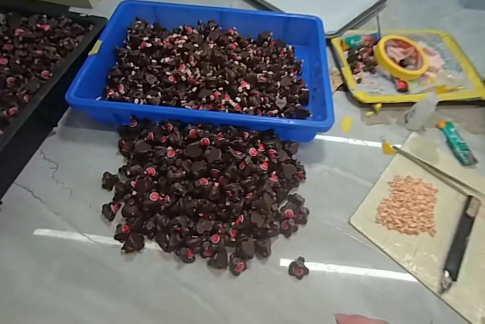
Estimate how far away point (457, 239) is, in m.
0.329
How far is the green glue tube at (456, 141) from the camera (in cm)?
41.5
